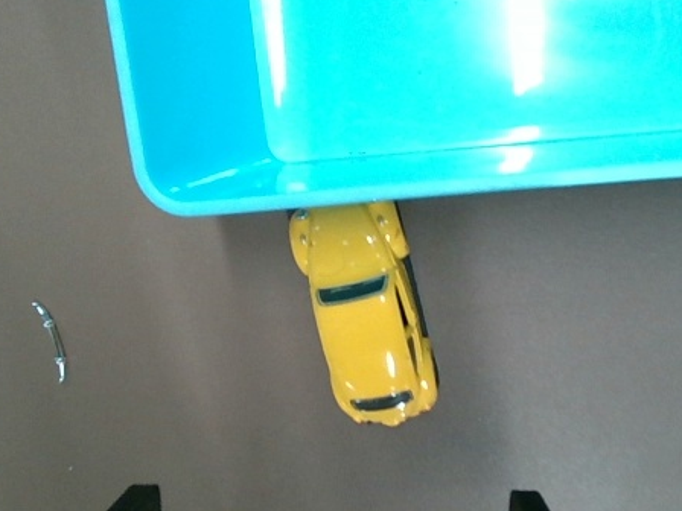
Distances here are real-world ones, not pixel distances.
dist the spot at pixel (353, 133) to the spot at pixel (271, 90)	1.5 inches
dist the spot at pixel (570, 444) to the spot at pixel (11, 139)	11.7 inches
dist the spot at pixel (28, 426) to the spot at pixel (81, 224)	4.6 inches
